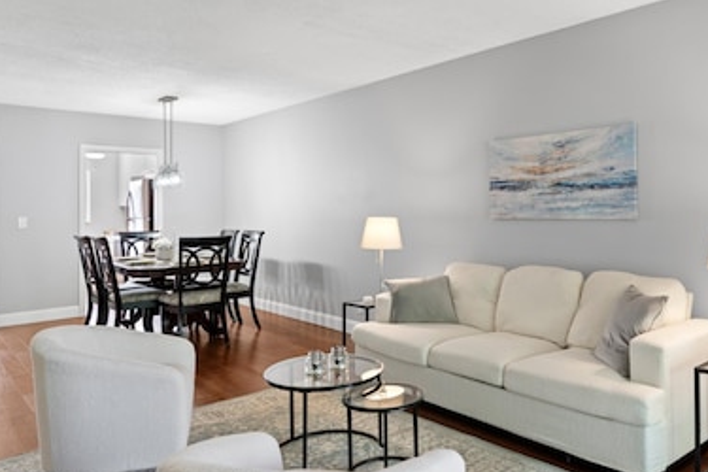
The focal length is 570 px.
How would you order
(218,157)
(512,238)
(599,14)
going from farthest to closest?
(218,157), (512,238), (599,14)

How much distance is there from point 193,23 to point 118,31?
600 millimetres

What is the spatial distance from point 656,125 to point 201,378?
3.71 meters

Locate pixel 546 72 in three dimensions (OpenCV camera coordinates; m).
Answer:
(1.38, -1.17, 3.89)

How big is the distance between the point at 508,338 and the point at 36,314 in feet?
19.5

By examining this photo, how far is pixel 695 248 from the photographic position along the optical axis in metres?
3.07

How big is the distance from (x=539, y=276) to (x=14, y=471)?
305cm

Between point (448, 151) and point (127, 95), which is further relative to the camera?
point (127, 95)

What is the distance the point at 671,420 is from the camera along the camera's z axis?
2502mm

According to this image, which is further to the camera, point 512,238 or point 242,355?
point 242,355

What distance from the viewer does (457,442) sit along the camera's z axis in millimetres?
3079

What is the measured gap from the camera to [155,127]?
793 cm

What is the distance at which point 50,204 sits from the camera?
24.1 ft

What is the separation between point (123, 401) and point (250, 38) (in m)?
2.71

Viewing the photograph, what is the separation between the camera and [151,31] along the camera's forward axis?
418 centimetres

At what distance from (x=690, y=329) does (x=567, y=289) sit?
87 cm

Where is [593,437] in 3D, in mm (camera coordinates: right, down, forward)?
(1148, 960, 2609)

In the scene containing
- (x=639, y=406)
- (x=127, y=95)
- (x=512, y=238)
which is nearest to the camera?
(x=639, y=406)

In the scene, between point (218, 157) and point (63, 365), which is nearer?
point (63, 365)

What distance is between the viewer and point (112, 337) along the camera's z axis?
315 cm

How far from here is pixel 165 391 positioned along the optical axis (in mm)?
2703

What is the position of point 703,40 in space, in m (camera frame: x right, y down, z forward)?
(2.00, -1.12, 2.98)

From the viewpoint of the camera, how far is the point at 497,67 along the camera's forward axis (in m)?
4.26
